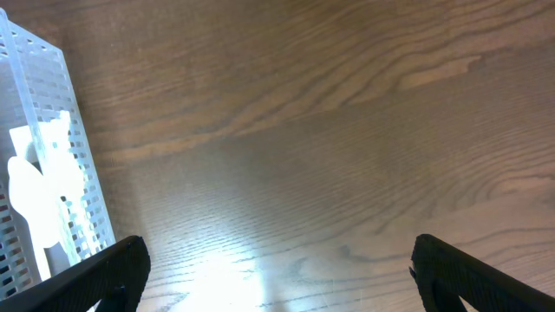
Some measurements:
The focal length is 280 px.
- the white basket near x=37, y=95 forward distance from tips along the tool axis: 20.6 cm
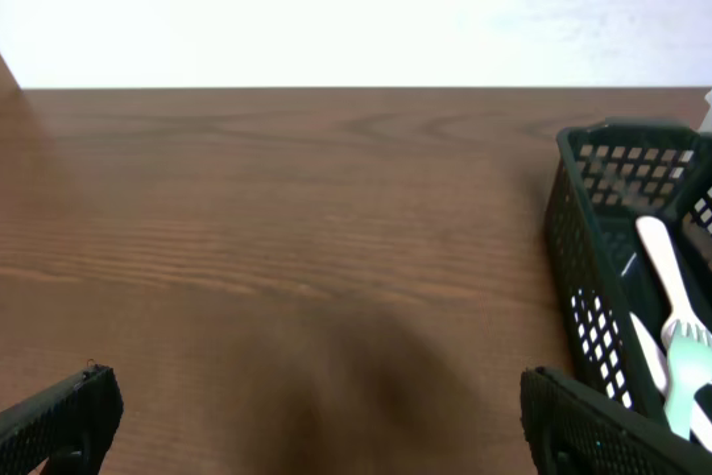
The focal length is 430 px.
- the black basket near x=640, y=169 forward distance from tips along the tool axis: 26.7 cm
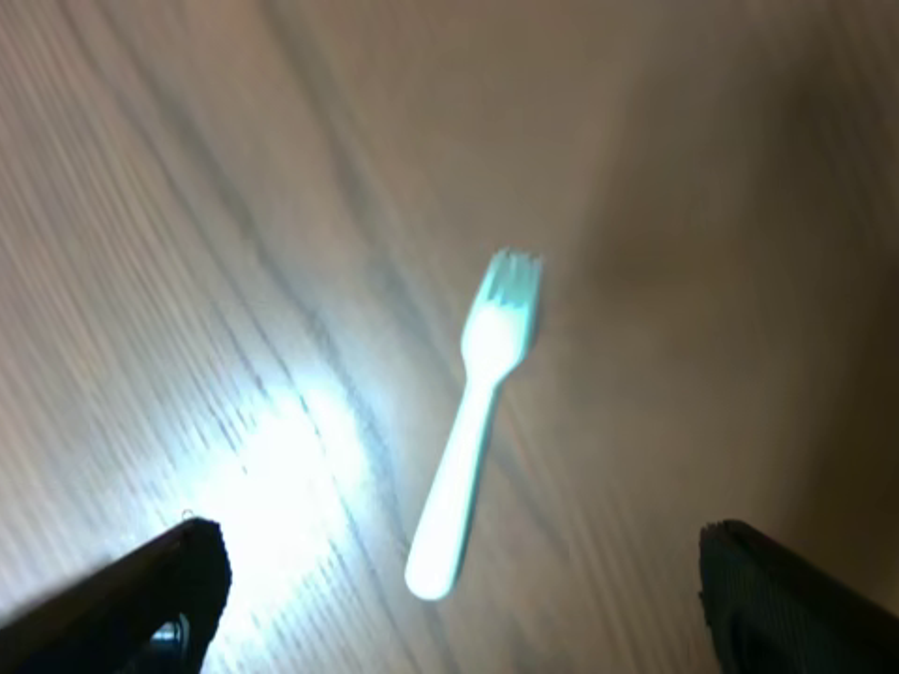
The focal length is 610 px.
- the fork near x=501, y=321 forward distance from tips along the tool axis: 17.2 cm
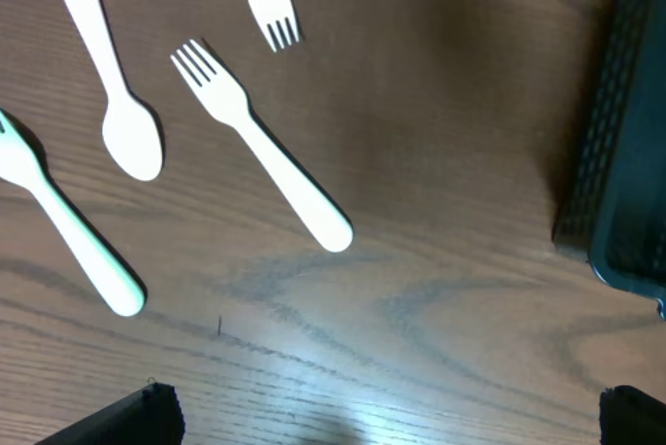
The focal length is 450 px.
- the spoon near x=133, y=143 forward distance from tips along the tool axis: 21.7 cm
